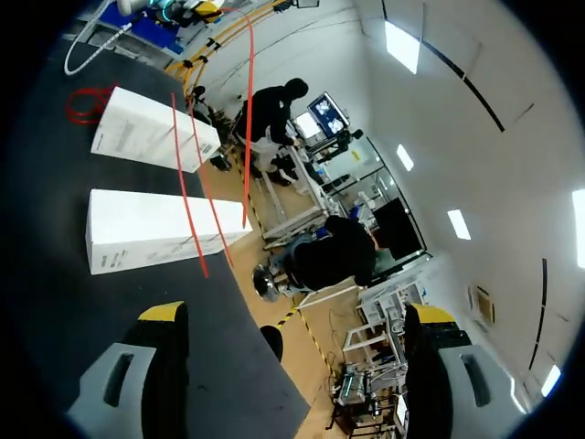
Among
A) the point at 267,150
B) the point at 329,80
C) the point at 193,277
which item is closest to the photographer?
the point at 193,277

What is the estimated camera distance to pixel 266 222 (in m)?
2.292

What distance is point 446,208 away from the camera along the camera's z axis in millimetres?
2901

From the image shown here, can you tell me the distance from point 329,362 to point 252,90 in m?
3.854

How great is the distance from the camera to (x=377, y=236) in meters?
1.512

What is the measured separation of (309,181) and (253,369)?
1724 millimetres

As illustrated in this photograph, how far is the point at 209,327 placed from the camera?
0.912 feet

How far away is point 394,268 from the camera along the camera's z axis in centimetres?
521.7

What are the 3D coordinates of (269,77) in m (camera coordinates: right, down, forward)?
(-0.416, -2.146, 2.206)

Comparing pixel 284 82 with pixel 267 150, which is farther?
pixel 284 82

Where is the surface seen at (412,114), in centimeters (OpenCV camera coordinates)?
(190.0, -179.8, 238.6)

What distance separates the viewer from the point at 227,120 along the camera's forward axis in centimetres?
237.5

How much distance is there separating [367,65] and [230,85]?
2.509 meters

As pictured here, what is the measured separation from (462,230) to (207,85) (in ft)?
15.114

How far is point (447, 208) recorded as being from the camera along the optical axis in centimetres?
287.4

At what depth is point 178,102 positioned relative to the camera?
45.5 centimetres

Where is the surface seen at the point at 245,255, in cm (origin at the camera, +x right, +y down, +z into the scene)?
(-46.9, 28.6, 167.5)

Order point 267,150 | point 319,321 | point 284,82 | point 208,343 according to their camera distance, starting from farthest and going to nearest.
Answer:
1. point 284,82
2. point 319,321
3. point 267,150
4. point 208,343

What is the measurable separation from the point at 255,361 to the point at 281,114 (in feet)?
5.666

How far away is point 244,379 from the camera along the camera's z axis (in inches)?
10.42

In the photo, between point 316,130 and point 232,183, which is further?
point 316,130

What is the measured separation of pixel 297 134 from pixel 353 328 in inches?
133.09

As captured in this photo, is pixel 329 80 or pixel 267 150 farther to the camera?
pixel 329 80
